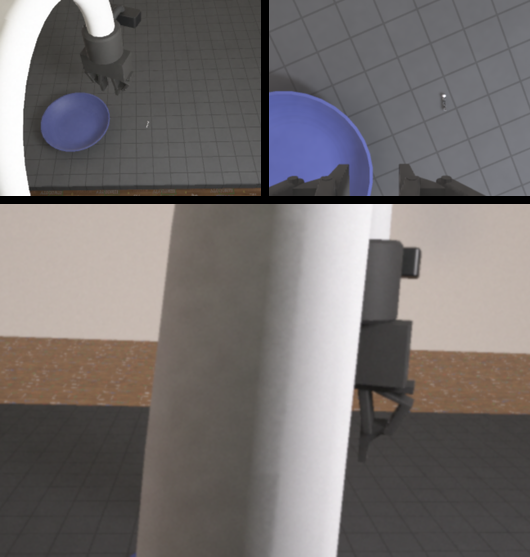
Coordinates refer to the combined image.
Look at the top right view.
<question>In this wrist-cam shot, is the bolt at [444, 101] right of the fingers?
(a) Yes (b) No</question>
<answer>a</answer>
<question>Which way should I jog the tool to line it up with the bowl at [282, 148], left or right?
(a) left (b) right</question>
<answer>a</answer>
